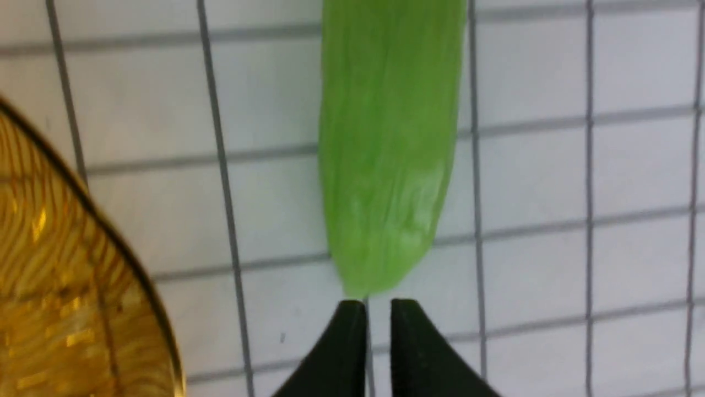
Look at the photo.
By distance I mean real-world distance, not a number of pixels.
(1) If I drew a straight line from point (106, 370) to point (3, 63), how long would it be? Tell me briefly.
Solution: The distance from point (106, 370) to point (3, 63) is 4.6 in.
(2) Tell me the distance from the camera to point (96, 66). Answer in a sentence.
Solution: Relative to the camera, point (96, 66) sits at a depth of 7.0 in.
(3) Point (3, 63) and point (381, 333): how much farther off is the second one? Answer in a sentence.
Solution: Along the optical axis, point (381, 333) is offset behind point (3, 63) by 1.6 in.
